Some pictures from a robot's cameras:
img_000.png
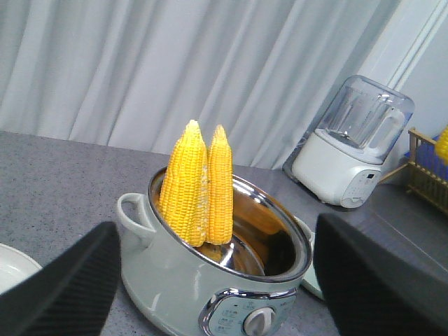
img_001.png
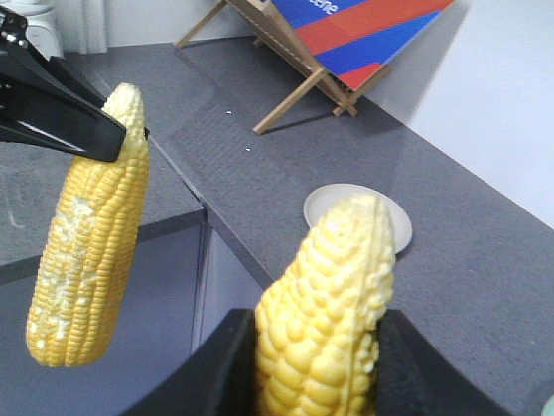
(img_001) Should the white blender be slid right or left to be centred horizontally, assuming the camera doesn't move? right
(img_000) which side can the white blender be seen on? right
